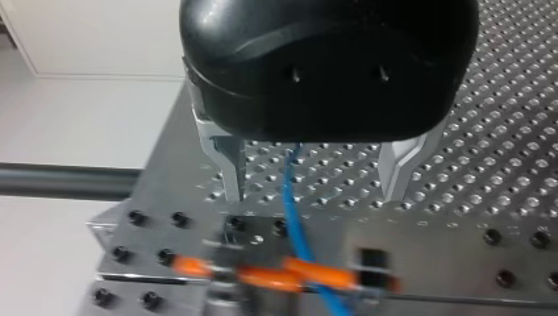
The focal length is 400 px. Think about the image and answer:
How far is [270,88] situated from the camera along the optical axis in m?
0.08

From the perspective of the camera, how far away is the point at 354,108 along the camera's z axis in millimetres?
89

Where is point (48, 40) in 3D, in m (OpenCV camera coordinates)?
(-0.874, -0.472, 1.497)

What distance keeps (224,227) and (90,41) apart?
1.48 metres

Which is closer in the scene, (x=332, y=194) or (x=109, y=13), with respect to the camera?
(x=332, y=194)

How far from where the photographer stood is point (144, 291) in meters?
0.25

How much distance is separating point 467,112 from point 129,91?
1456 millimetres

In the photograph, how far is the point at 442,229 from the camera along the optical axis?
27.3cm

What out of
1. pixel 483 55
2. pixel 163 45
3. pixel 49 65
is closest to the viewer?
pixel 483 55

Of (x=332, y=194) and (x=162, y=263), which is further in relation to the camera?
(x=332, y=194)

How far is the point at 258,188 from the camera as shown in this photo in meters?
0.30

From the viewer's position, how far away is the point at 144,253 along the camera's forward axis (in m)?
0.26

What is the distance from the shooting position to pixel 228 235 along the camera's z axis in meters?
0.27

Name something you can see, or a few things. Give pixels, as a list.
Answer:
- blue cable (294, 217)

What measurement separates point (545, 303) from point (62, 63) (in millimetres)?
1746

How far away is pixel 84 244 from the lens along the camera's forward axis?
1.12 meters

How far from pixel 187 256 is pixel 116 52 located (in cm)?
146.0

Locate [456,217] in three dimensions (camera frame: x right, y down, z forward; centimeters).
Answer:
(12.1, 3.6, 27.9)
